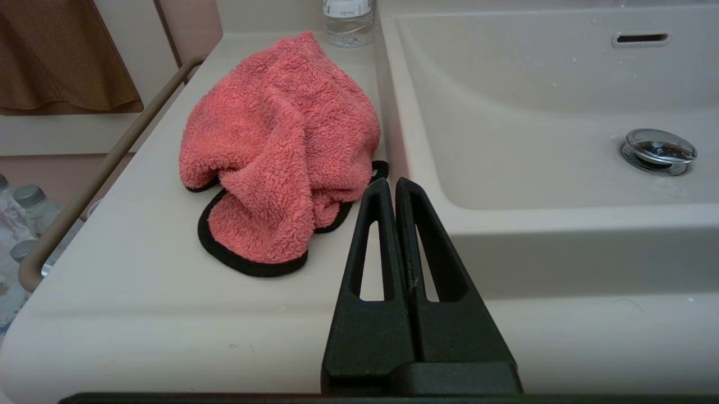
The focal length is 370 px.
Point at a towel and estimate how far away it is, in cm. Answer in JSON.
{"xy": [281, 136], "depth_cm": 21.1}
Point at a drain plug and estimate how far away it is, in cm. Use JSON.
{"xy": [658, 152], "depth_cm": 39.5}
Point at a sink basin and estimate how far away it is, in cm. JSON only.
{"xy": [518, 87], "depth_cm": 45.9}
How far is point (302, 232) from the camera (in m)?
0.21
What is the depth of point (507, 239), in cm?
17.0
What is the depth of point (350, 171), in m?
0.24
